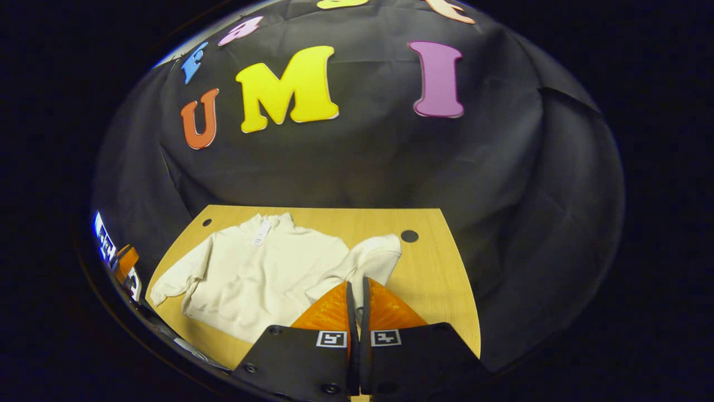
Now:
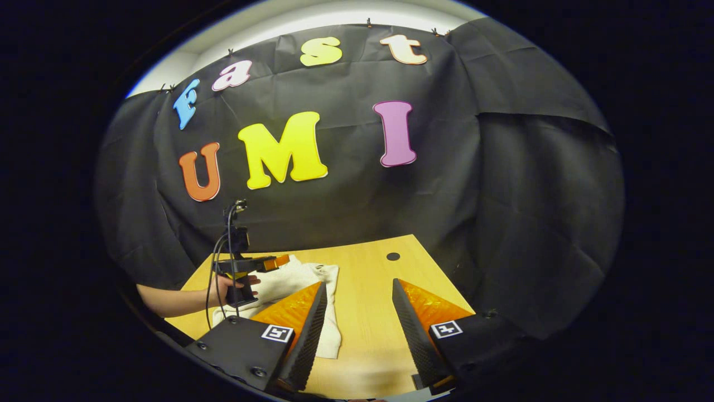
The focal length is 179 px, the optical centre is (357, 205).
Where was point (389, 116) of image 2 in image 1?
[431, 57]
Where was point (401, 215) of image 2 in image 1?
[431, 183]
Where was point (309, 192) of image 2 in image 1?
[314, 138]
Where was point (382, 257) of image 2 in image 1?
[395, 230]
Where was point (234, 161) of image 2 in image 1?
[230, 104]
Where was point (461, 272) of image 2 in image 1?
[481, 267]
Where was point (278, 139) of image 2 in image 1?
[279, 76]
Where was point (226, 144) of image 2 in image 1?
[224, 89]
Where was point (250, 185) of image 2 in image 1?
[244, 128]
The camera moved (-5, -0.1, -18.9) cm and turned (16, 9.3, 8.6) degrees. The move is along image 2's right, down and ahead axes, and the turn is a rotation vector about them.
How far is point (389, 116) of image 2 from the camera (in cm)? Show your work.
Match in image 1: (431, 57)
Lens distortion: too large to triangulate
Estimated depth ≈ 65.1 cm
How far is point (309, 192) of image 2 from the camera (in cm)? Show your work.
Match in image 1: (314, 138)
Lens distortion: too large to triangulate
Estimated depth ≈ 71.8 cm
